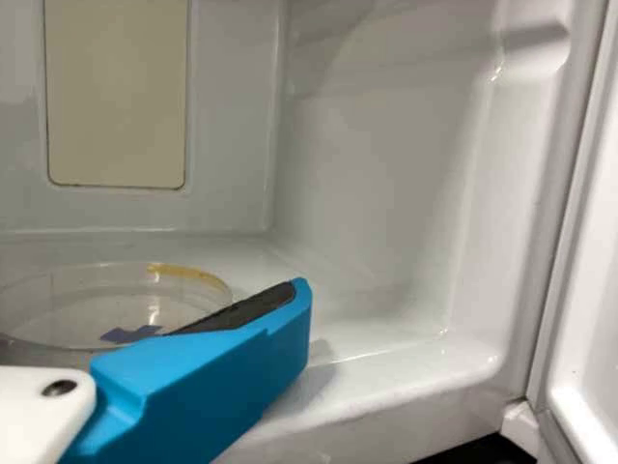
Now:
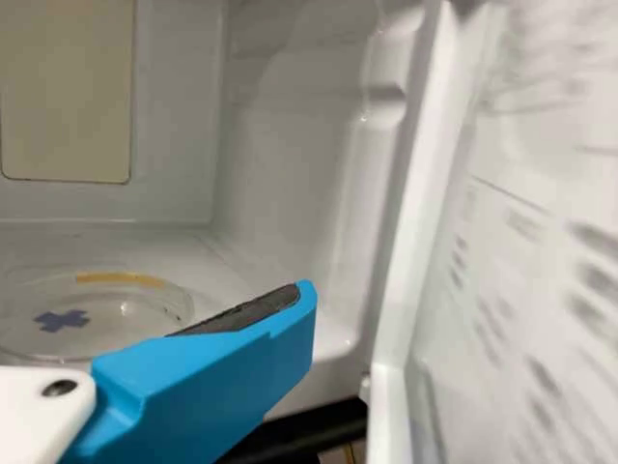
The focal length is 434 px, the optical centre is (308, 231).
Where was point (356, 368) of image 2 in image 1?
[499, 396]
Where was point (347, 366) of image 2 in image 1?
[488, 394]
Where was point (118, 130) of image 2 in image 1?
[170, 128]
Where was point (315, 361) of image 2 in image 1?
[451, 388]
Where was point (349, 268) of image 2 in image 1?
[482, 267]
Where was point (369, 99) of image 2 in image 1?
[506, 48]
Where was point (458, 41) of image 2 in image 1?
out of view
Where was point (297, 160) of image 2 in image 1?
[391, 142]
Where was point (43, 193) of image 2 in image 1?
[92, 203]
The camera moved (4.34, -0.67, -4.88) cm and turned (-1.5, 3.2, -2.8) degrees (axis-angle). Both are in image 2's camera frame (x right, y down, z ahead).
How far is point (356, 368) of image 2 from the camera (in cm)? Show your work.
In image 1: (499, 396)
Lens distortion: small
Without the rotation = (499, 396) rotated by (1.5, -3.2, 2.8) degrees = (461, 388)
Shift in x = 461 - 356 = 105 px
Pixels from centre = 461 - 308 = 153 px
Depth = (focal length * move right - pixels from centre * move ahead) / shift = (434 * 4.34 - 153 * (-4.88)) / 105 = (1883.56 - (-746.64)) / 105 = 2630.2 / 105 = 25.0 cm
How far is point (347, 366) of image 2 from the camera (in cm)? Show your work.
In image 1: (488, 394)
Lens distortion: small
Without the rotation = (488, 394) rotated by (1.5, -3.2, 2.8) degrees = (451, 386)
Shift in x = 451 - 347 = 104 px
Pixels from centre = 451 - 308 = 143 px
Depth = (focal length * move right - pixels from centre * move ahead) / shift = (434 * 4.34 - 143 * (-4.88)) / 104 = (1883.56 - (-697.84)) / 104 = 2581.4 / 104 = 24.8 cm
